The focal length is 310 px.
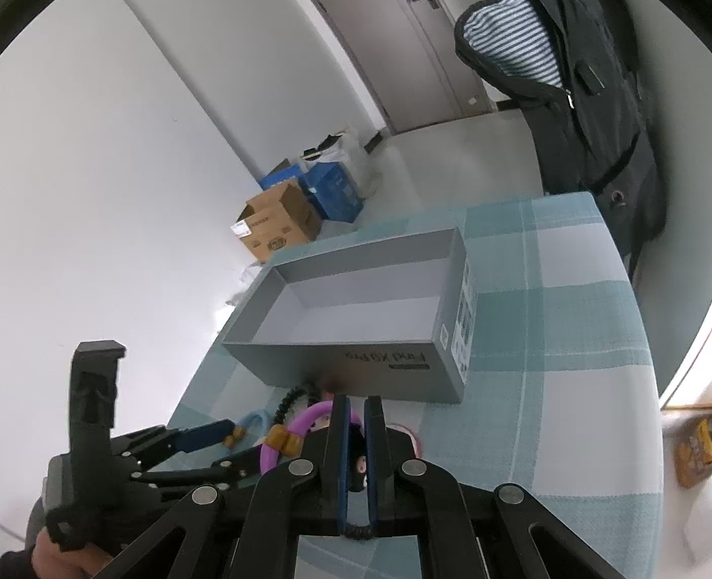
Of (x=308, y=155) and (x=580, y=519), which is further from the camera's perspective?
(x=308, y=155)

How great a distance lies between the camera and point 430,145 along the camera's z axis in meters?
1.797

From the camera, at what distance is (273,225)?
3.584 ft

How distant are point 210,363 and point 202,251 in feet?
2.882

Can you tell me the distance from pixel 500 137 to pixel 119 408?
2156mm

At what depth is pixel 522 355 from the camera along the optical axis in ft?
0.573

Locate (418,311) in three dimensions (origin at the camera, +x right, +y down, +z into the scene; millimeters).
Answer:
(49, 17, 245)

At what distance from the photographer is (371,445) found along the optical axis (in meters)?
0.086

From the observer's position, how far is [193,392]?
1.046 feet

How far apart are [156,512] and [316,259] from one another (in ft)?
0.740

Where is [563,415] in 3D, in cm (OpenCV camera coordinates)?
(11.4, 6.5, 13.4)

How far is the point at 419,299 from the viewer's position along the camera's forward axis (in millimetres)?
253

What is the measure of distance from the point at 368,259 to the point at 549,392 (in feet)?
0.541

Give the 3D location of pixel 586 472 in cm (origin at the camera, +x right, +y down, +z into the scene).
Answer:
(11.6, 8.7, 10.4)

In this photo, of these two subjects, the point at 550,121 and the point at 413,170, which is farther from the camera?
the point at 413,170

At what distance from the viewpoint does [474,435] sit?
0.504 feet

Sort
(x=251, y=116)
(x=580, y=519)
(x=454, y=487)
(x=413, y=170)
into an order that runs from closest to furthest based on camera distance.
(x=454, y=487) → (x=580, y=519) → (x=251, y=116) → (x=413, y=170)

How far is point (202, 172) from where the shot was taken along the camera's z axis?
1.080m

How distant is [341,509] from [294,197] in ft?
3.746

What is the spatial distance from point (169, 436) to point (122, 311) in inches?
34.99

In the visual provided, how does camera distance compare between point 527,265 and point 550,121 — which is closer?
point 527,265

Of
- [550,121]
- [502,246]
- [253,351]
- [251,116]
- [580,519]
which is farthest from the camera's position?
[251,116]

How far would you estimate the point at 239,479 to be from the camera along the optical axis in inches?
6.17
